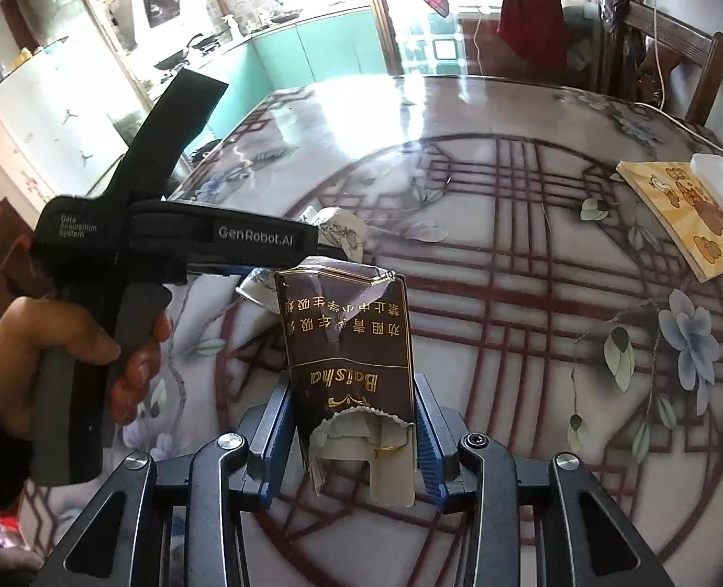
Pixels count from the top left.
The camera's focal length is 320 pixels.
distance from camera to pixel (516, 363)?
17.2 cm.
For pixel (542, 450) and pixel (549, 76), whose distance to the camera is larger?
Pixel (549, 76).
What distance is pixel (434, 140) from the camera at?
31.7 cm.
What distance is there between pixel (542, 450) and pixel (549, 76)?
100.7 cm.
